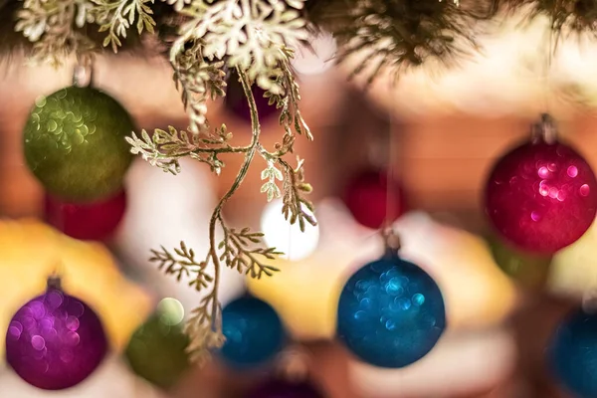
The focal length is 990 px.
<question>Straight-line distance, the green christmas ball at (x=79, y=143) to the christmas ornament at (x=390, y=312)? Answer in a sentence.</question>
<answer>Measured point to point, the green christmas ball at (x=79, y=143) and the christmas ornament at (x=390, y=312) are 193 mm apart.</answer>
<question>Straight-line distance, the decorative fern sprig at (x=297, y=195) to the purple christmas ball at (x=55, y=341)? Answer in a sentence.</question>
<answer>Measured point to point, the decorative fern sprig at (x=297, y=195) and the purple christmas ball at (x=55, y=341) are 187 mm apart.</answer>
<question>Do you know how wide the decorative fern sprig at (x=297, y=195) is? Answer in a sentence.</question>
<answer>The decorative fern sprig at (x=297, y=195) has a width of 15 mm.</answer>
<question>Is the purple christmas ball at (x=55, y=341)'s width under 90 mm? Answer yes or no.</question>
<answer>yes</answer>
